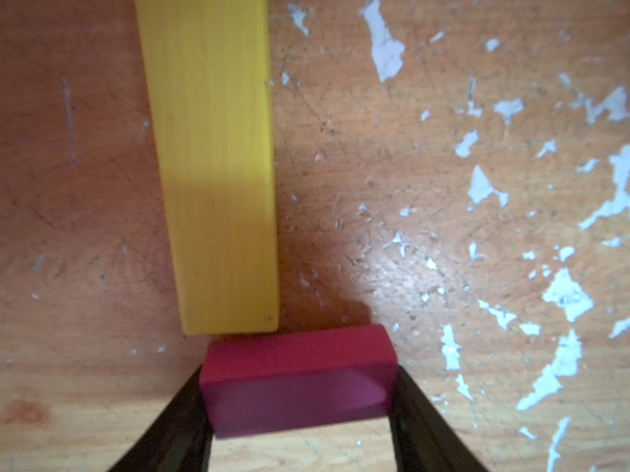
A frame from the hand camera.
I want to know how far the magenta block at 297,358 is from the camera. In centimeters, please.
Looks like 8.2 cm.
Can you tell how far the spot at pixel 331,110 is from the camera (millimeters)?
I'd say 78 mm.
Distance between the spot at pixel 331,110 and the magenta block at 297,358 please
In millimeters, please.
Close to 71 mm.
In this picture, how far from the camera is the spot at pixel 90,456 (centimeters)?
It's about 10.3 cm away.
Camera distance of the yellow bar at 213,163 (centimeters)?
Roughly 6.7 cm from the viewpoint.
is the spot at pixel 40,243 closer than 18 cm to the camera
yep
